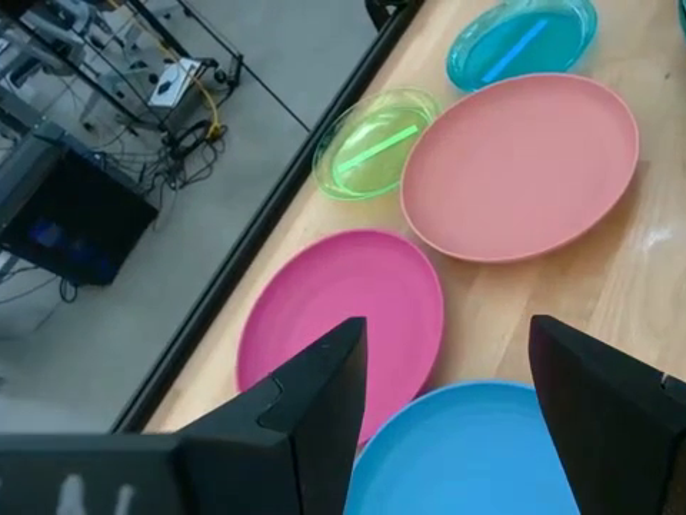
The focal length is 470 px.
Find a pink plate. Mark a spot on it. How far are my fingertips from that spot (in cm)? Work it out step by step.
Where the fingertips would meet: pixel (446, 343), depth ≈ 11.0 cm
Pink plate: pixel (520, 165), depth ≈ 41.1 cm
Forward = object depth - fingertip depth = 41.1 - 11.0 = 30.1 cm
Right of the fingertips ≈ 9.5 cm
Down from the fingertips ≈ -10.5 cm
Total distance = √(forward² + right² + down²) = √(30.1² + 9.5² + (-10.5)²) = 33.3 cm
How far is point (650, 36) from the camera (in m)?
0.422
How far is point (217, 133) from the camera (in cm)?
260.0
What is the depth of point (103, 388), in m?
1.968
